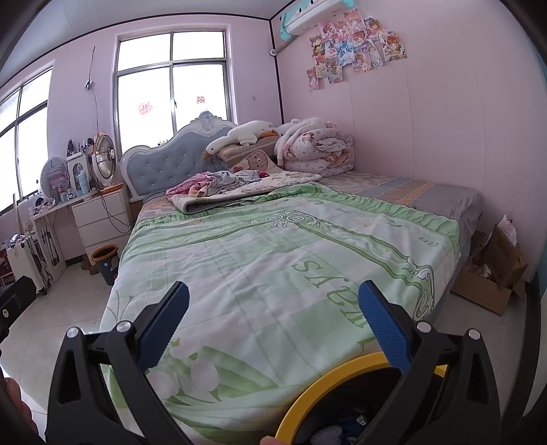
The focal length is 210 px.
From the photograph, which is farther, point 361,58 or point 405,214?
point 361,58

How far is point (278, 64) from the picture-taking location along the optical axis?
7.609 feet

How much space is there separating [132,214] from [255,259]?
1938 mm

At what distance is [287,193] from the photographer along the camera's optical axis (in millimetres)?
1134

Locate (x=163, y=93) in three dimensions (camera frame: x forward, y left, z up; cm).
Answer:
(190.9, 132.9, 153.1)

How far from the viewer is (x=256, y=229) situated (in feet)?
2.312

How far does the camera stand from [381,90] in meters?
1.322

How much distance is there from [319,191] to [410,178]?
2.690 feet

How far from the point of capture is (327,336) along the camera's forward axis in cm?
27.7

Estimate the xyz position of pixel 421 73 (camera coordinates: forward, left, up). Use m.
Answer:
(0.946, -1.067, 1.084)

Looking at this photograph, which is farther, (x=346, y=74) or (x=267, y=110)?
(x=267, y=110)

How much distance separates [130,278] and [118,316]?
0.147 meters

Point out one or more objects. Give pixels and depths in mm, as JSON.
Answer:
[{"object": "yellow-rimmed bin", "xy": [328, 380], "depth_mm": 201}]

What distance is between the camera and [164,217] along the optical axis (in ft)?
3.102

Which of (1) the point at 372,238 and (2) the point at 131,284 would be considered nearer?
(2) the point at 131,284

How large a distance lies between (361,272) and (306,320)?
0.171 meters

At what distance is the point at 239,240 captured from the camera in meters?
0.627

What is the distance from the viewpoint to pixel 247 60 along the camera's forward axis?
2.143 m
